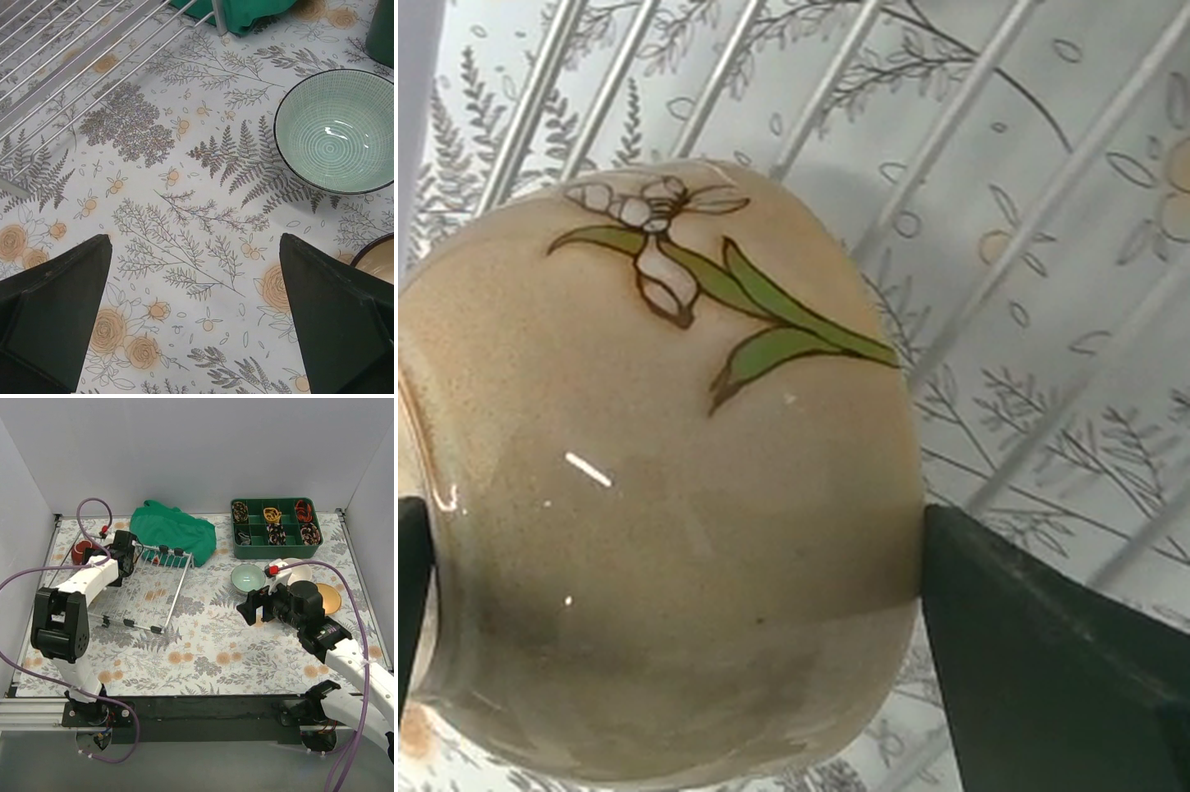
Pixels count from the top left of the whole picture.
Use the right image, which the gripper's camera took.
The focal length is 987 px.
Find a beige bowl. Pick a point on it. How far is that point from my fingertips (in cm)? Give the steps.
Where the fingertips would meet: pixel (671, 526), depth ~ 14.9 cm
Beige bowl: pixel (654, 401), depth ~ 13.4 cm
Ahead = object depth - fingertip depth = 13.4 - 14.9 = -1.5 cm
Right of the fingertips ~ -0.2 cm
Down from the fingertips ~ -1.9 cm
Total distance = sqrt(ahead**2 + right**2 + down**2) = sqrt((-1.5)**2 + (-0.2)**2 + (-1.9)**2) = 2.4 cm
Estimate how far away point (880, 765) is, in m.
0.25
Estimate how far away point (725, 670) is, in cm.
13.4
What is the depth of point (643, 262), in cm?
14.5
